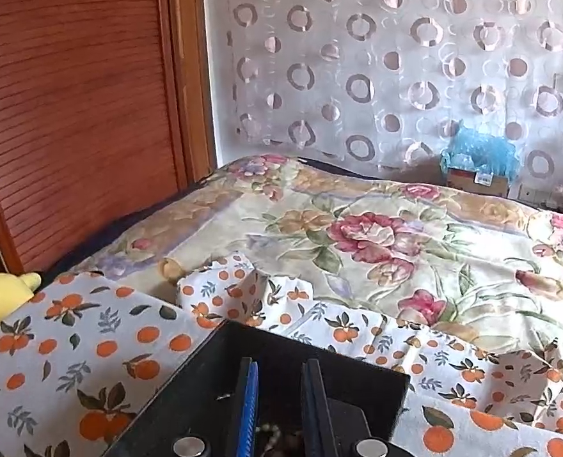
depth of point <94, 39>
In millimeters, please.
906 mm
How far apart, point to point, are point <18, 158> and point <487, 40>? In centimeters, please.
188.1 cm
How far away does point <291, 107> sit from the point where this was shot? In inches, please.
82.9 in
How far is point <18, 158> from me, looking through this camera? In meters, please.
0.778 m
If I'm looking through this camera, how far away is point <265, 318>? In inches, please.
27.0 in
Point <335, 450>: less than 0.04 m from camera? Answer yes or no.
no
